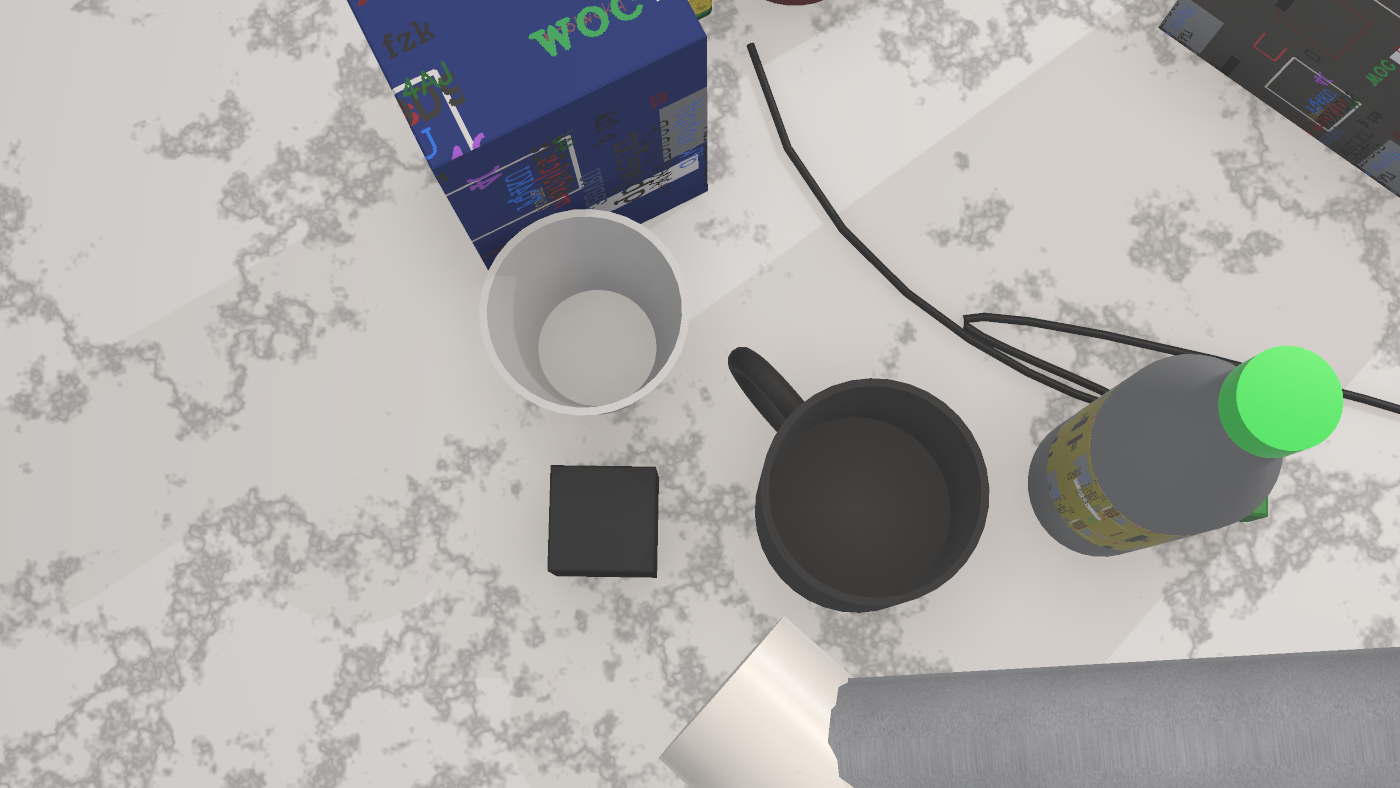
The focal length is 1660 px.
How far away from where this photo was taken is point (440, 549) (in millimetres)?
692

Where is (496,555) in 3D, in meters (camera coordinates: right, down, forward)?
(-0.085, 0.067, 0.691)

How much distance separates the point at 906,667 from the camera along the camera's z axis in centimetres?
68.3

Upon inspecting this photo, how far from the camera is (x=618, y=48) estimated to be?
53.7 cm

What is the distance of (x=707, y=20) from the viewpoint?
72.8 cm

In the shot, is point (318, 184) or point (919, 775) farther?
point (318, 184)

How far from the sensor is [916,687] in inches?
19.45

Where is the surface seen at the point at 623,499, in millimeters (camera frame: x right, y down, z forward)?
(-30, 41, 653)

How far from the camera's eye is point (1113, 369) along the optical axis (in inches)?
27.64

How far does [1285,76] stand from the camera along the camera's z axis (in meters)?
0.69

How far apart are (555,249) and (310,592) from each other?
0.582 ft

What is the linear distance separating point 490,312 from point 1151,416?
24.9 cm

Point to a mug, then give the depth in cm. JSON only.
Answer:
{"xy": [863, 488], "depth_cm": 69.1}

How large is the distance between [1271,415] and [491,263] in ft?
1.04

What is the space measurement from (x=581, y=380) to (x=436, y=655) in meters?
0.13

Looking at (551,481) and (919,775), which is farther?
(551,481)

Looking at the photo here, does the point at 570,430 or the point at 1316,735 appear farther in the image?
the point at 570,430

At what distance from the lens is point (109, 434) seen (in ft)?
2.30
